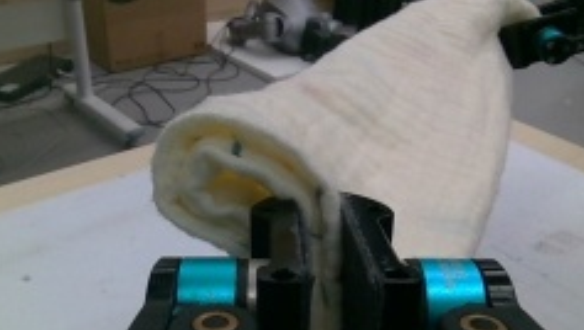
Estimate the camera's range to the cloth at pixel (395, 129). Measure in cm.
18.7
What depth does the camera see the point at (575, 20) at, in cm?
29.6
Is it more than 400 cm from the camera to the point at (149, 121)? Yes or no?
No
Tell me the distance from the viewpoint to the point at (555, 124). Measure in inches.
92.2
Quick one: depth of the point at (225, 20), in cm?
309.1
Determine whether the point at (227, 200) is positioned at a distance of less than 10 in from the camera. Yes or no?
Yes
